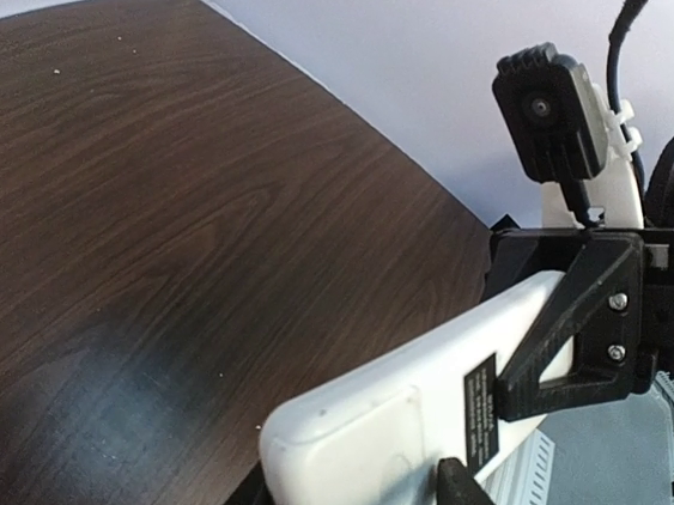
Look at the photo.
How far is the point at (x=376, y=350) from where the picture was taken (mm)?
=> roughly 330 millimeters
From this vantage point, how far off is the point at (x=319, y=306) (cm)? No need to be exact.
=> roughly 33 centimeters
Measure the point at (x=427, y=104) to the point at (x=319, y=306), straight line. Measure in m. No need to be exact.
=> roughly 0.39 meters
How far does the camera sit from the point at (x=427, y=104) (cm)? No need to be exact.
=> roughly 57 centimeters
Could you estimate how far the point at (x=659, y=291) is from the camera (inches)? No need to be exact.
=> roughly 5 inches
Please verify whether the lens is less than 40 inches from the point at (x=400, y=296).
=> yes
